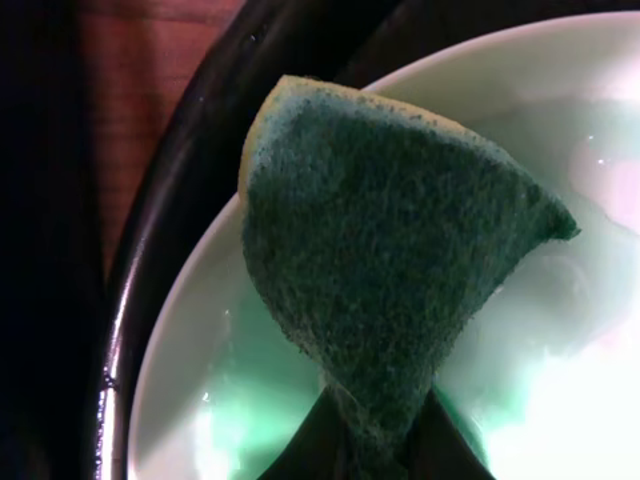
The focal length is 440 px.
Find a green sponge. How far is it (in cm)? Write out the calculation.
Location: (398, 212)
Edge pixels: (240, 178), (458, 334)
Size in pixels = sqrt((458 - 240)^2 + (334 - 178)^2) = 268 px
True size: about 4.5 cm
Distance from the camera = focal length * true size / size in pixels = 440 * 4.5 / 268 = 7.4 cm
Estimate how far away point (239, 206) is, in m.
0.08
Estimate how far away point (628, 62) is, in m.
0.08
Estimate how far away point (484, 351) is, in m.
0.10
